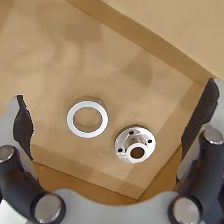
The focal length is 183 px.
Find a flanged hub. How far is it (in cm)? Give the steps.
Position in the image: (129, 139)
Opposite edges: (120, 158), (149, 130)
Size in the image = √((149 - 120)² + (158 - 130)²) = 40 px
Physical size ≈ 5.5 cm
Distance = focal length × physical size / size in the image = 183 × 5.5 / 40 = 25.2 cm
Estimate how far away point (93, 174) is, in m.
0.262
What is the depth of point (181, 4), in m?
0.164
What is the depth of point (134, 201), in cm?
27.6
